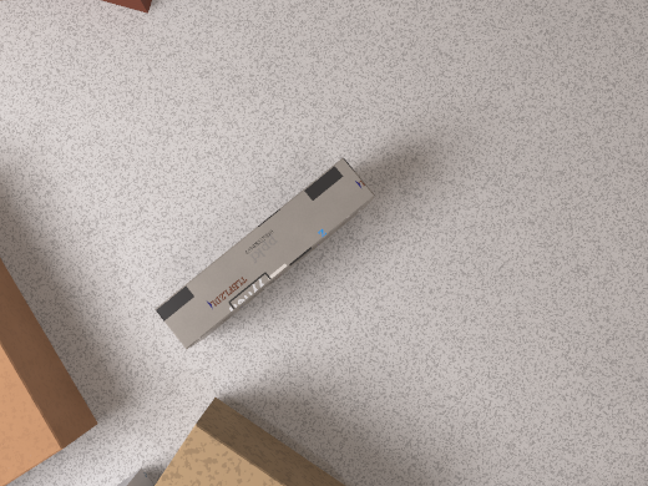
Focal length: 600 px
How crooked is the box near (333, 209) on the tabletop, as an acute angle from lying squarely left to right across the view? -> 39 degrees
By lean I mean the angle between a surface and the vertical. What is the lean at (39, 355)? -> 0 degrees
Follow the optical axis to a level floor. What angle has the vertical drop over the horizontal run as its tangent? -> 86 degrees
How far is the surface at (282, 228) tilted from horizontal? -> 0 degrees
